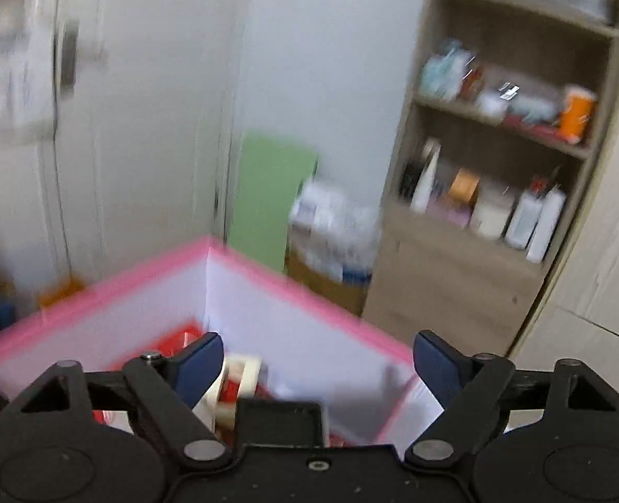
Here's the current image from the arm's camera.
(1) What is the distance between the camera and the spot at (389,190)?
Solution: ~107.5 cm
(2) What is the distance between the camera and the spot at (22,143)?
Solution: ~89.7 cm
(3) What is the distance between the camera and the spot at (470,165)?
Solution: ~113.8 cm
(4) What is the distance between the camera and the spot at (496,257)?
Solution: ~90.9 cm
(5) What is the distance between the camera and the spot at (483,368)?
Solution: ~8.8 cm
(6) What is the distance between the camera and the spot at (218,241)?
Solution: ~189.3 cm
